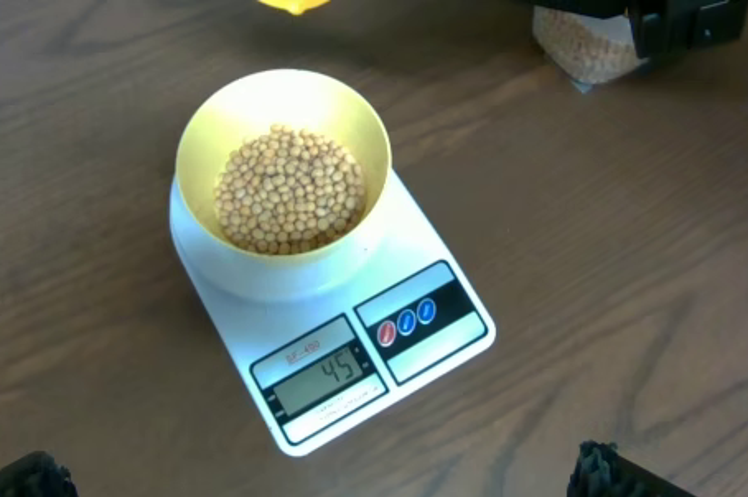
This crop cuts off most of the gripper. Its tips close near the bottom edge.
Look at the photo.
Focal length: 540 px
Seen from the wrist camera, the pale-yellow bowl at (302, 99) is offset from the fingertips by 1.2 cm to the left.
The gripper's remaining advance to be level with the pale-yellow bowl at (302, 99) is 27.7 cm.
Taken left-right from the claw, the white scale at (338, 351) is located 1.0 cm to the right.
The forward offset of the white scale at (338, 351) from the gripper's fingertips along the approach axis is 20.8 cm.
